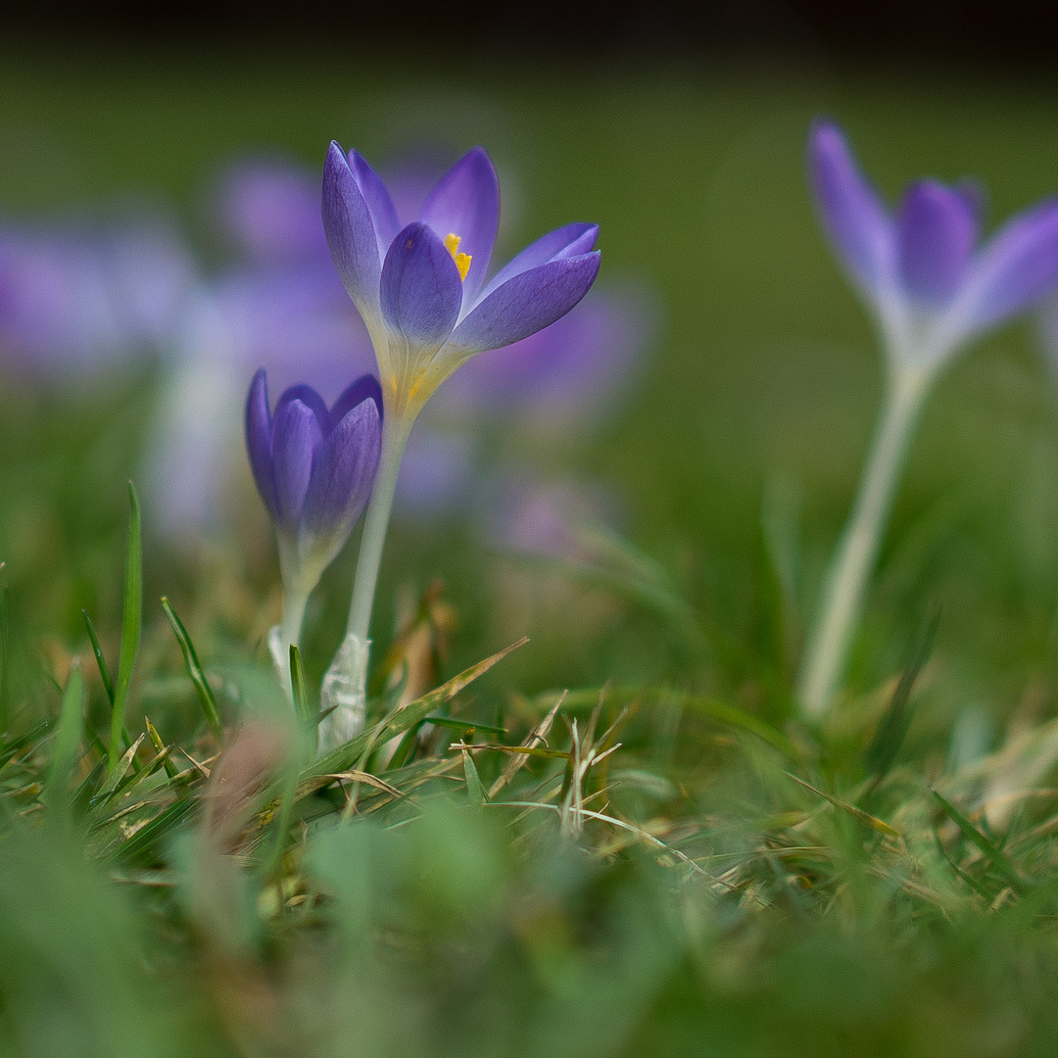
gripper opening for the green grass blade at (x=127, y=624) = 3 millimeters
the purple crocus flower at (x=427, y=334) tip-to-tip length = 91 millimeters
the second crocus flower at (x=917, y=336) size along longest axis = 100 millimeters
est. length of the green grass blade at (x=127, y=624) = 41 millimeters
